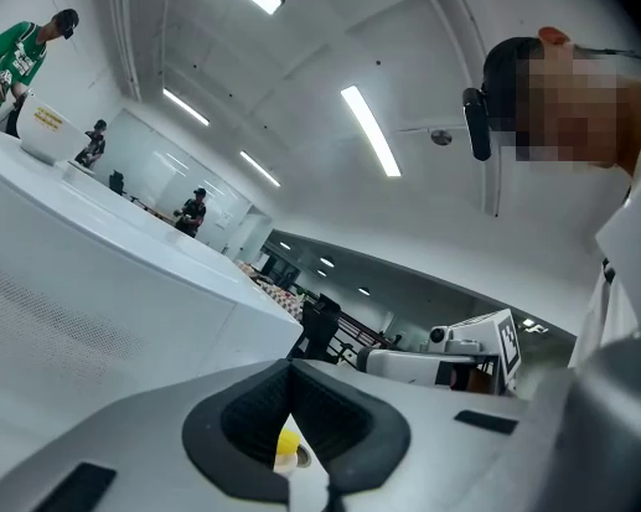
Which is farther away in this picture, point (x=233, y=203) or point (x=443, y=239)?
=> point (x=233, y=203)
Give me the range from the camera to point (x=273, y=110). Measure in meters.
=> 3.30 m
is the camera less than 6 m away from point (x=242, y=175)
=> yes
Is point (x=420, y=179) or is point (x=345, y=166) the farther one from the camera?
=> point (x=345, y=166)
